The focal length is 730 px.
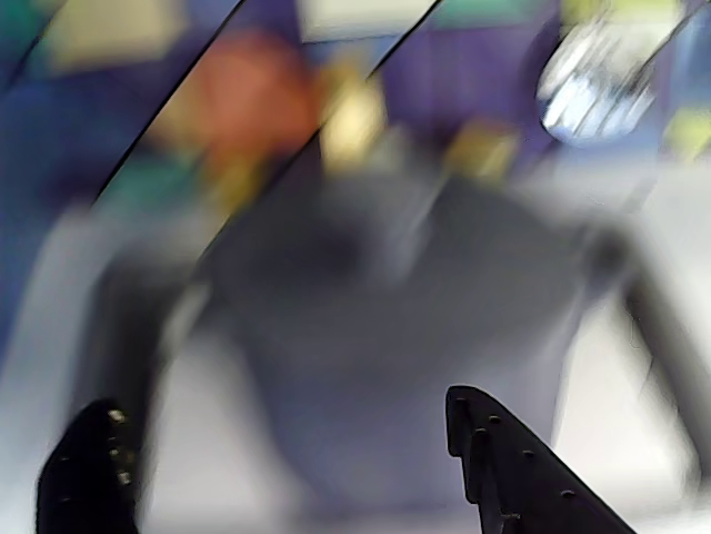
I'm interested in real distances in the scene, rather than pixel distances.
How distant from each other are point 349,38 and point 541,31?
0.086m

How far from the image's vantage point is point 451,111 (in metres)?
0.339

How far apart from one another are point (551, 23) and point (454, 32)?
1.72 inches

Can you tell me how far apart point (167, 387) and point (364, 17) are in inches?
6.82

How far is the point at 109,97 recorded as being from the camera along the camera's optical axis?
1.061ft

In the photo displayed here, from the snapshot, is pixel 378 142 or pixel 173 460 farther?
pixel 378 142

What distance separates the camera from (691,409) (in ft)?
0.846

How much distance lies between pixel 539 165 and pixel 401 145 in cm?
7.4

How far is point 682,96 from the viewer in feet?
1.143

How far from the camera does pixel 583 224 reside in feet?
1.063

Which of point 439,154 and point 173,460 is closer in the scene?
point 173,460

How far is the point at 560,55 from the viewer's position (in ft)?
1.047

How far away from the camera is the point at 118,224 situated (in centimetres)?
34.7

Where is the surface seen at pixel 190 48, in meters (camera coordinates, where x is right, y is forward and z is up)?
(-0.083, 0.310, 0.093)

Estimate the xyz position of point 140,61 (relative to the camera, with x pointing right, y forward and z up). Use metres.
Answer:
(-0.106, 0.313, 0.088)

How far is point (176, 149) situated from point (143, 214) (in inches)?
1.46

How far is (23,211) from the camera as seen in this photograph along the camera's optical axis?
0.350m

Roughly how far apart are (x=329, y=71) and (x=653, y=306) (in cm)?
17.0

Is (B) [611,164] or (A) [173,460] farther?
(B) [611,164]

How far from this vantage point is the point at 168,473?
0.827 ft

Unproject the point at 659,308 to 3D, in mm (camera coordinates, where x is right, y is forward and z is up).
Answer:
(109, 280, -18)
